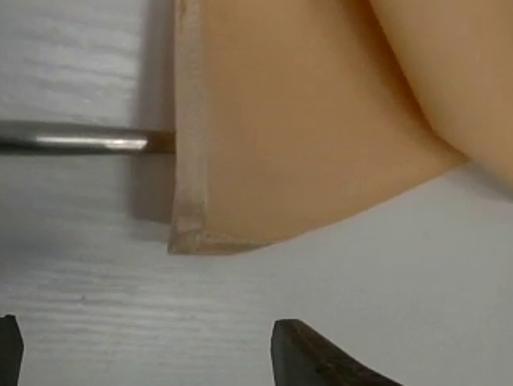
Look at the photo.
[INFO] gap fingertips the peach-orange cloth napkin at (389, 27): 0.120 metres
